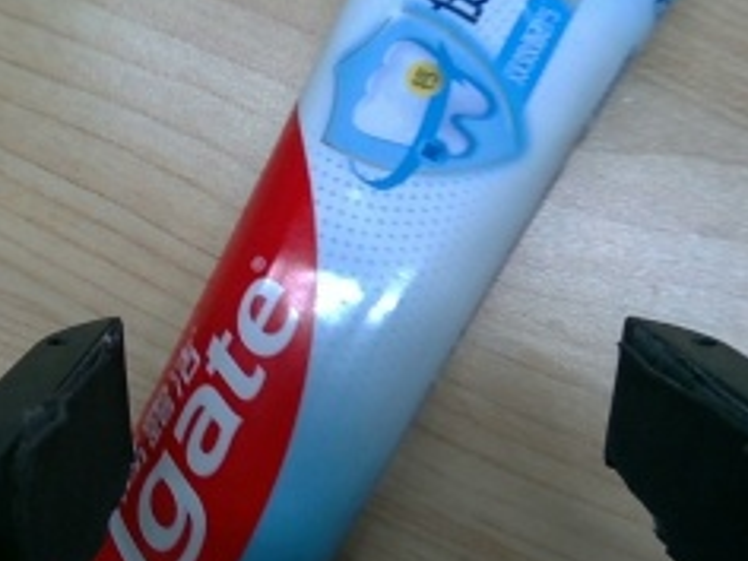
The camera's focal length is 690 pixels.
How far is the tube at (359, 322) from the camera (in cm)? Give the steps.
True size ≈ 3.9 cm
Edge pixels: (229, 243), (437, 369)
Size in pixels = sqrt((437 - 229)^2 + (369 - 243)^2) = 243 px
Depth = focal length * true size / size in pixels = 690 * 3.9 / 243 = 11.1 cm
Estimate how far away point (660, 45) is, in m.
0.13
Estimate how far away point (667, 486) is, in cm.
8.2
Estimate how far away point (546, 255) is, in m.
0.13
